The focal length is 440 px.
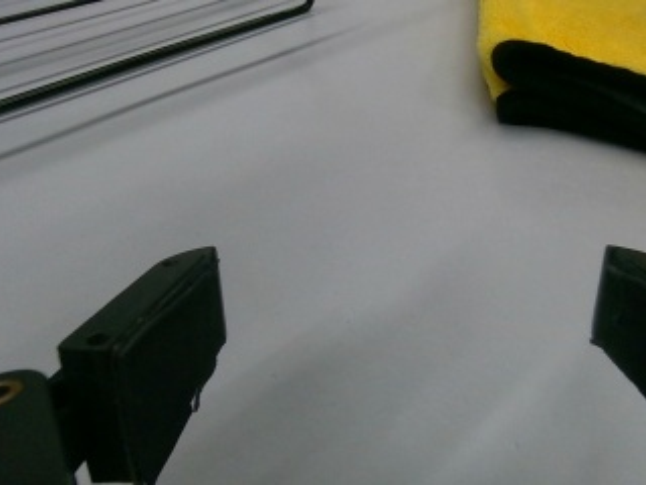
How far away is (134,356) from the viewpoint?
0.067 metres

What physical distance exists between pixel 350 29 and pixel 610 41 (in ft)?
0.485

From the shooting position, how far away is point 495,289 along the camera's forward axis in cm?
14.9

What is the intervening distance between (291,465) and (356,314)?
4.8 centimetres

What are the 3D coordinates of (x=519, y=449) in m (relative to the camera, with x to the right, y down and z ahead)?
(0.056, 0.059, 0.120)

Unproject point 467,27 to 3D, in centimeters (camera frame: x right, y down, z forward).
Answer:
(8.2, -12.2, 24.1)

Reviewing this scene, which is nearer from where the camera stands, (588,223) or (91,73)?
(588,223)

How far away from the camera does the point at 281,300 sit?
0.146 m

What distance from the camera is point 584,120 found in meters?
0.191

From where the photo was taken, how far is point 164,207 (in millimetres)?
167

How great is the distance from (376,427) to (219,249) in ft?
0.259

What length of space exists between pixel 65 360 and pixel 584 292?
15.4 centimetres

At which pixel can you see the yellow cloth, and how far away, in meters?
(644,49), 0.229 meters

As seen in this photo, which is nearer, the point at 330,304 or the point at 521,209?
the point at 330,304

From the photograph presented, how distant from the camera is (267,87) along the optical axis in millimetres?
207

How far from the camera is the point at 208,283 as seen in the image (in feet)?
0.295

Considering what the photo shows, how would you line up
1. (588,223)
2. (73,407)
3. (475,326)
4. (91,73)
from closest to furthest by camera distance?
(73,407) → (475,326) → (588,223) → (91,73)

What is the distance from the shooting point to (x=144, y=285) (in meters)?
0.080
